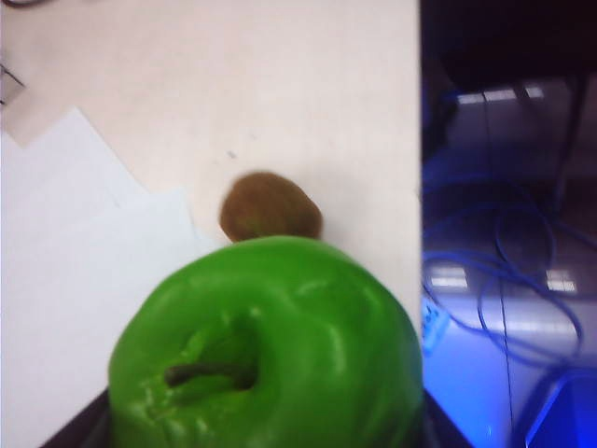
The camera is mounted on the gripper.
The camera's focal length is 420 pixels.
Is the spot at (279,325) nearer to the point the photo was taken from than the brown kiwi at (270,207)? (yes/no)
Yes
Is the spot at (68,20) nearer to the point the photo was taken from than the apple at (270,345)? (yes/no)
No
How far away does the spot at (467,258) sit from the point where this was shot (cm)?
98.4 cm
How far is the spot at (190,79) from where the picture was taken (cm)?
39.9 cm
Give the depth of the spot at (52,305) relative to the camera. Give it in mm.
327 mm
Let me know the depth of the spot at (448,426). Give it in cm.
8.3 cm
